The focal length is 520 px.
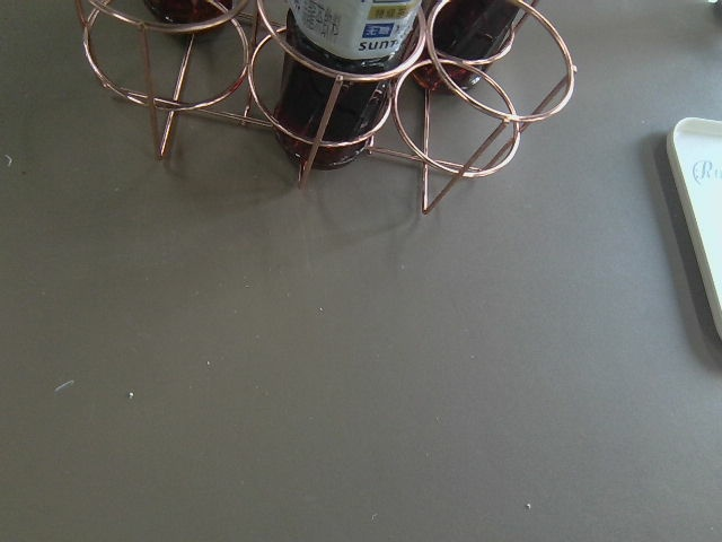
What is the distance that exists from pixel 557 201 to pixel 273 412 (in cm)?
26.7

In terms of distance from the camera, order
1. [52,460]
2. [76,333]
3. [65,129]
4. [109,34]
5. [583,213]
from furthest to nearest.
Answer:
[583,213], [109,34], [65,129], [76,333], [52,460]

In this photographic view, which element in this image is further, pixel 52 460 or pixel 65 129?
pixel 65 129

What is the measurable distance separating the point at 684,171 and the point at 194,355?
41.5 cm

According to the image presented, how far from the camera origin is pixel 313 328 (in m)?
0.325

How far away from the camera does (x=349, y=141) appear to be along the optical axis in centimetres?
30.9

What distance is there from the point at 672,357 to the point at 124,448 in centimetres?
37.8

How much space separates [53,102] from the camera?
0.325m

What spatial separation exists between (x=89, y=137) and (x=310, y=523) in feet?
0.869

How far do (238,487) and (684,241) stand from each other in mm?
391

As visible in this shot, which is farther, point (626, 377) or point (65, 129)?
point (626, 377)

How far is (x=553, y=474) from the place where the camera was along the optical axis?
0.337 meters

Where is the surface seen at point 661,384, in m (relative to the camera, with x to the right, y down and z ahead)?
(0.219, 0.080, 0.382)

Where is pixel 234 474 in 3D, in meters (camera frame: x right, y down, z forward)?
(-0.070, 0.110, 0.287)

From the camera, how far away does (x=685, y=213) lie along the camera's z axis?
437 millimetres

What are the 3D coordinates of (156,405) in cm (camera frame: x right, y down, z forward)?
(-11.2, 7.2, 28.7)

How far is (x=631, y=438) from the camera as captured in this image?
1.183ft

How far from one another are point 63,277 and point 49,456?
0.096 m

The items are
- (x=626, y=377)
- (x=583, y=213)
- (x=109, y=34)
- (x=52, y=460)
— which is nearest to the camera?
(x=52, y=460)

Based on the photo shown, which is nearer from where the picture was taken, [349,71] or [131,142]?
[349,71]

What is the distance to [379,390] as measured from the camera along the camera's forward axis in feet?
1.062

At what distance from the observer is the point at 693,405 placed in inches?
15.09

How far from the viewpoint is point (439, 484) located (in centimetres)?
31.5
